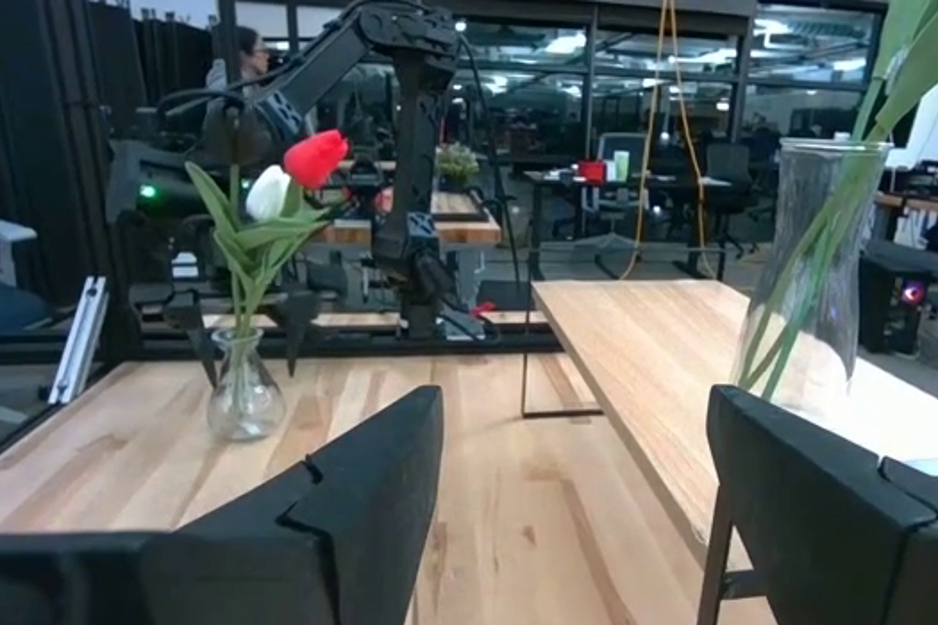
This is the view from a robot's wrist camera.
sideways and up-down end effector shift to the long leaf at (928, 70): 14.3 centimetres to the right and 6.7 centimetres up
the long leaf at (928, 70) approach depth from the gripper tips: 14.8 centimetres
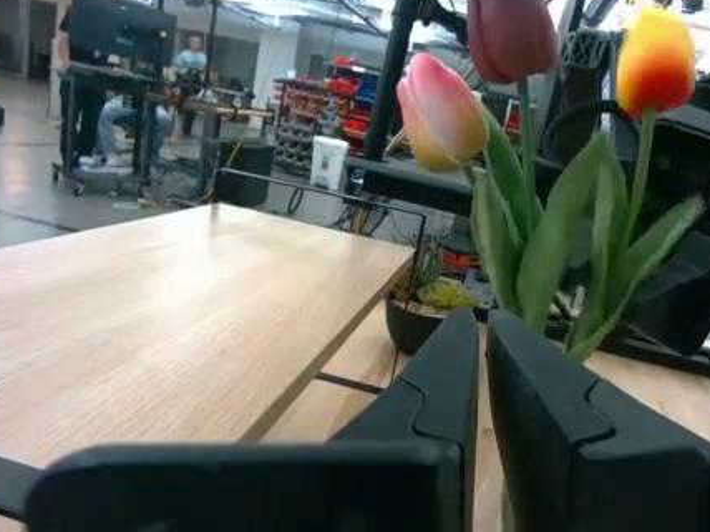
sideways and up-down end effector shift to the dark maroon tulip: 1.4 centimetres to the right and 6.3 centimetres up
the dark maroon tulip approach depth from the gripper tips: 9.9 centimetres
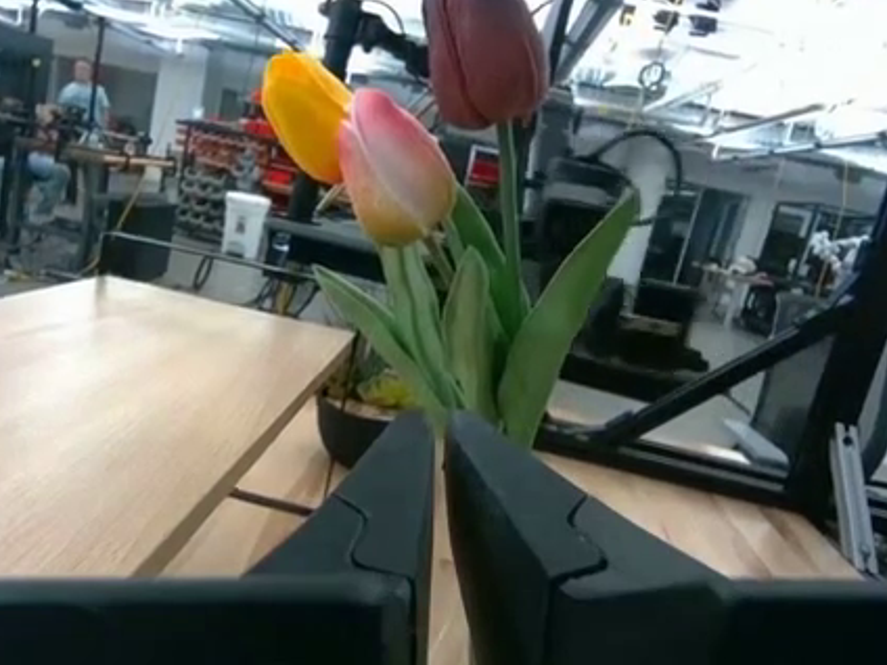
sideways and up-down end effector shift to the dark maroon tulip: 1.8 centimetres to the right and 6.2 centimetres up
the dark maroon tulip approach depth from the gripper tips: 9.7 centimetres
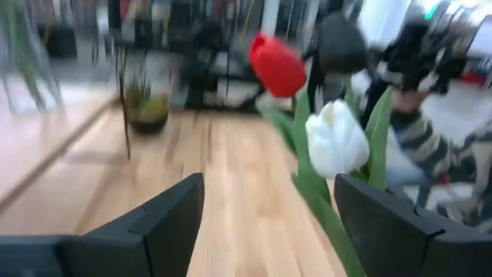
sideways and up-down end effector shift to the long leaf at (378, 124): 7.2 centimetres to the right and 1.2 centimetres up
the white tulip approach depth from the gripper tips: 3.2 centimetres
